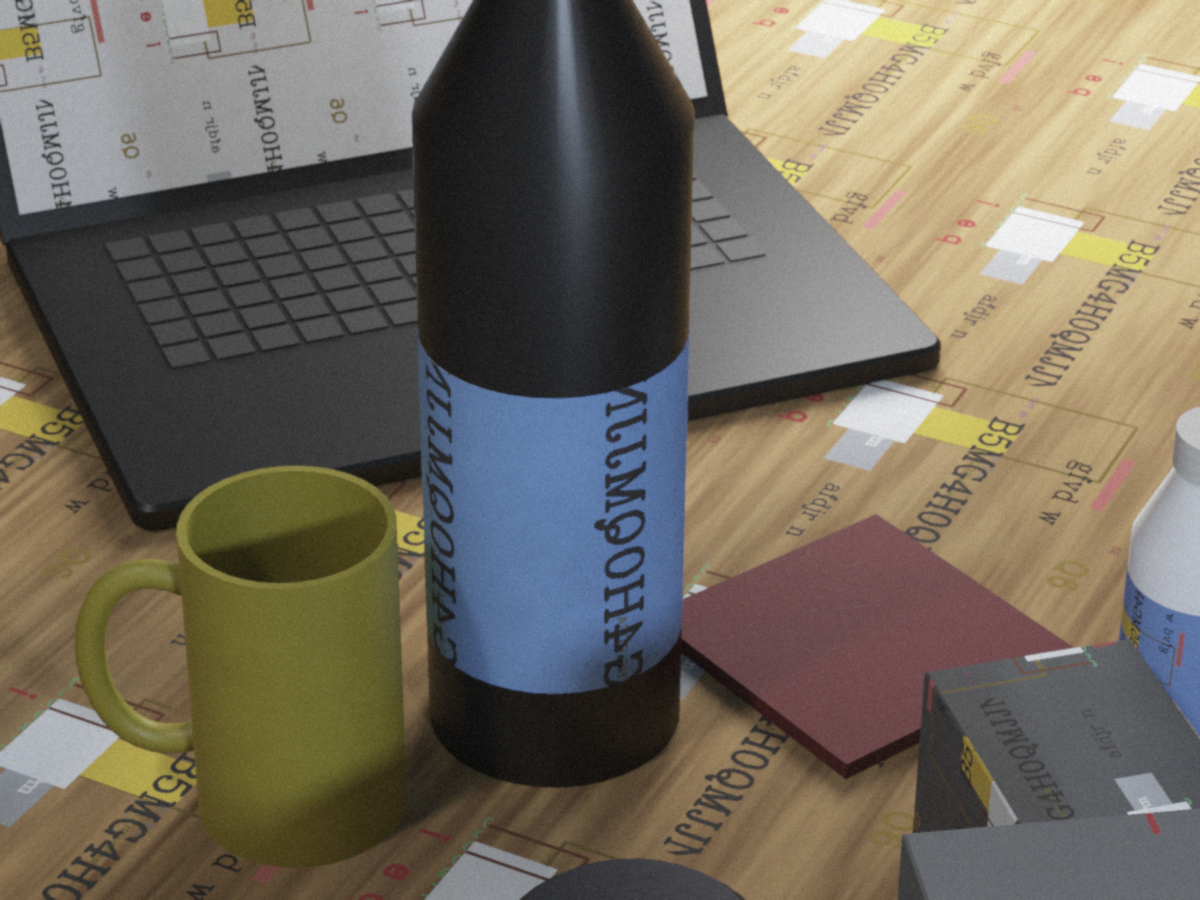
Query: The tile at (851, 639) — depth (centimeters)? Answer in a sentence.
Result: In this image, the depth of the tile at (851, 639) is roughly 112.2 centimeters.
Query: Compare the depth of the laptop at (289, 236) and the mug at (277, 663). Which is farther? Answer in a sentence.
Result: From the camera's viewpoint, the farther of the laptop at (289, 236) and the mug at (277, 663) is the laptop.
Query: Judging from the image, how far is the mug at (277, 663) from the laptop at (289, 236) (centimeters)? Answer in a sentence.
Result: Between the mug at (277, 663) and the laptop at (289, 236), the distance is 41.3 centimeters.
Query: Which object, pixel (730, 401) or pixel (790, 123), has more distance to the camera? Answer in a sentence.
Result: Between pixel (730, 401) and pixel (790, 123), the greater distance from the camera belongs to pixel (790, 123).
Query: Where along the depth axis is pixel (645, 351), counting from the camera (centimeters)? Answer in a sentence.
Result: The camera is separated from pixel (645, 351) by 98.0 centimeters.
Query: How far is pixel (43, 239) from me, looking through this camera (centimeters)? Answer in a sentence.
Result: Measured from the camera, pixel (43, 239) is 135.8 centimeters away.
